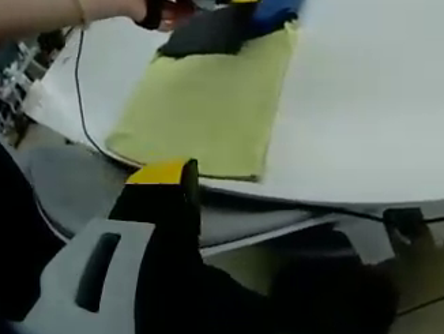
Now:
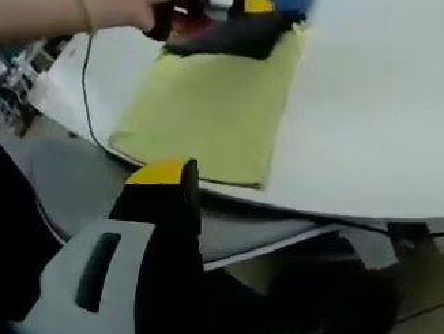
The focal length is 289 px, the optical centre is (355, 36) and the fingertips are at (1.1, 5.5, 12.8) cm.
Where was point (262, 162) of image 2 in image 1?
[258, 155]
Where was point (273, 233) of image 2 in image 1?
[269, 222]
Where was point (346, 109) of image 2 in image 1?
[339, 102]
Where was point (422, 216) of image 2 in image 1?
[417, 200]
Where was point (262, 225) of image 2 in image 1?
[258, 216]
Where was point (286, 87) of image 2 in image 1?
[280, 84]
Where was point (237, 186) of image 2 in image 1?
[234, 179]
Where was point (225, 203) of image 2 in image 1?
[223, 198]
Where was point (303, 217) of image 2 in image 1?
[299, 207]
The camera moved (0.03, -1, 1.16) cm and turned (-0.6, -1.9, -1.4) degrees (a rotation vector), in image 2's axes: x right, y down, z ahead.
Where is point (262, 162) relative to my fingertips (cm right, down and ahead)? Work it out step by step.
In image 1: (258, 155)
Lens distortion: too large to triangulate
Depth ≈ 27.6 cm
Right of the camera ≈ -9.9 cm
Down from the camera ≈ 13.4 cm
From the fingertips = (right, down, depth) − fingertips = (-9.9, 13.4, 27.6) − (1.1, 5.5, 12.8) = (-11.0, 7.9, 14.8) cm
If I closed now, would that point be between the fingertips? no
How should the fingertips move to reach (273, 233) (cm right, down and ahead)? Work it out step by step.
In image 1: (269, 222)
Lens distortion: too large to triangulate
Depth ≈ 19.3 cm
Right of the camera ≈ -6.9 cm
Down from the camera ≈ 16.5 cm
From the fingertips = (right, down, depth) − fingertips = (-6.9, 16.5, 19.3) − (1.1, 5.5, 12.8) = (-8.0, 11.0, 6.5) cm
If I closed now, would that point be between the fingertips? no
